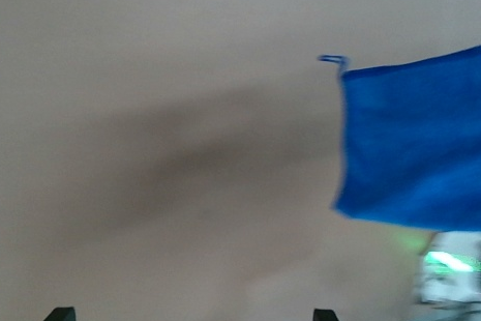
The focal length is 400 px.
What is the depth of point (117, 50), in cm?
54.7
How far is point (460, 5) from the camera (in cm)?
83.5
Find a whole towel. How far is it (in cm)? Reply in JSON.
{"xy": [428, 120], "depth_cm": 42.1}
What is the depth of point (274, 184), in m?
0.74
